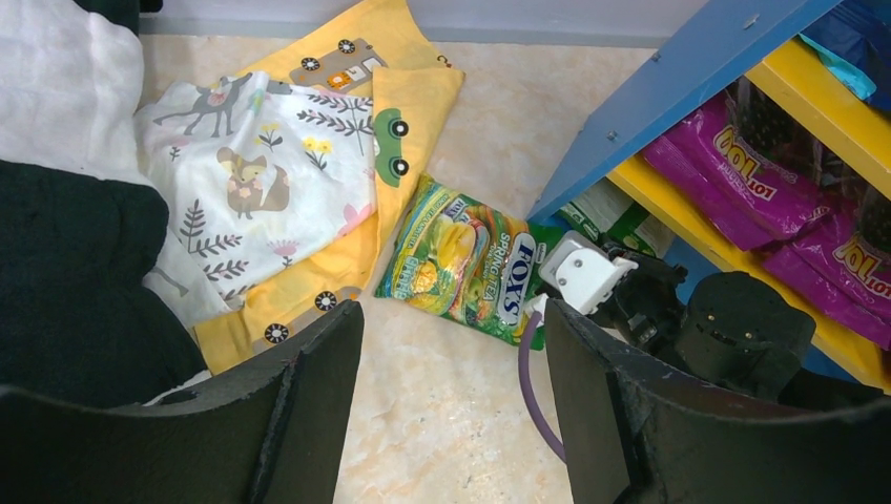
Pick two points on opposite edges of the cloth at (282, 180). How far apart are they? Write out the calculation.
Physical span ≈ 18.4 cm
Opposite edges: (216, 86), (326, 244)
Apparent span = √((326 − 216)² + (244 − 86)²) = 193 px
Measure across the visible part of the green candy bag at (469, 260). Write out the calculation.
Physical span ≈ 12.0 cm
Opposite edges: (446, 318), (491, 207)
Apparent span = √((491 − 446)² + (318 − 207)²) = 120 px
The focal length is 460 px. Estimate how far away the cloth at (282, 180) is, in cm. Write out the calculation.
Distance from the camera = focal length × physical span ÷ apparent span = 460 × 18.4 ÷ 193 = 43.9 cm
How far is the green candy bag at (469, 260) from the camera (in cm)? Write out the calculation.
Distance from the camera = focal length × physical span ÷ apparent span = 460 × 12.0 ÷ 120 = 46.0 cm
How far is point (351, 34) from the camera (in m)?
0.502
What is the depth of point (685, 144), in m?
0.339
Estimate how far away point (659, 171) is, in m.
0.376
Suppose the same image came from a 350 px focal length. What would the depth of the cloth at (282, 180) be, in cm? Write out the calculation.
Distance from the camera = focal length × physical span ÷ apparent span = 350 × 18.4 ÷ 193 = 33.4 cm
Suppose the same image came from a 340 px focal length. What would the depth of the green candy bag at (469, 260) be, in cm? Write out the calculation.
Distance from the camera = focal length × physical span ÷ apparent span = 340 × 12.0 ÷ 120 = 34.0 cm
